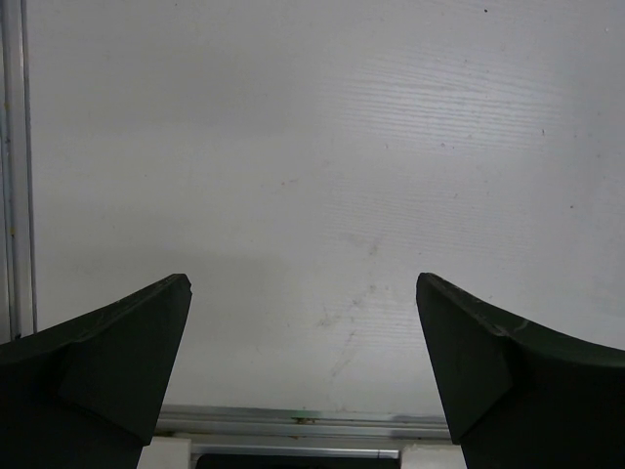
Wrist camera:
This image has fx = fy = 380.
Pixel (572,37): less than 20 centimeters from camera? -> no
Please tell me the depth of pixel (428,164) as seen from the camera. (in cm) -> 32.0 centimeters
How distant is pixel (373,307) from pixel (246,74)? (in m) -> 0.221 meters
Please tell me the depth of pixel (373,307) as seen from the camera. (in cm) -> 34.3 centimeters
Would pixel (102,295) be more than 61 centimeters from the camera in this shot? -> no
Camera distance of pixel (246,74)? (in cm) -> 29.6 centimeters
